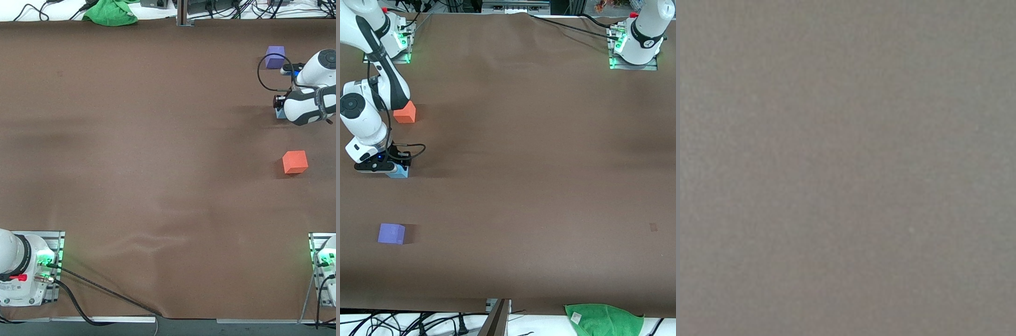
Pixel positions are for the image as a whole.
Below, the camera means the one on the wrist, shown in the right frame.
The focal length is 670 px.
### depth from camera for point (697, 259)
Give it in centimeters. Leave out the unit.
16.7

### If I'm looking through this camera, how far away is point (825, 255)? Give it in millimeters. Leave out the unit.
172

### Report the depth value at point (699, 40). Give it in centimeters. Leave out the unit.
17.8

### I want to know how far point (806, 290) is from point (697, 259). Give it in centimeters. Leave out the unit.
2.9

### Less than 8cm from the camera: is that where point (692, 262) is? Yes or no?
no

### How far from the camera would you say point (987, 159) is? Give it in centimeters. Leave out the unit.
18.3

